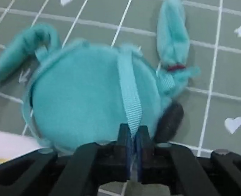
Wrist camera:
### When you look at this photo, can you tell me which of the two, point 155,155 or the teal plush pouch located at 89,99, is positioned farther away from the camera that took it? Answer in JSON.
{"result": "teal plush pouch located at 89,99"}

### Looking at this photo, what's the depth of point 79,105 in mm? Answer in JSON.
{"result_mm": 174}

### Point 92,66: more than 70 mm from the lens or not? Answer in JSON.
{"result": true}

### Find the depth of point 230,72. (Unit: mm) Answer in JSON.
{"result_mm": 213}

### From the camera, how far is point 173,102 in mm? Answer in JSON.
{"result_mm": 186}

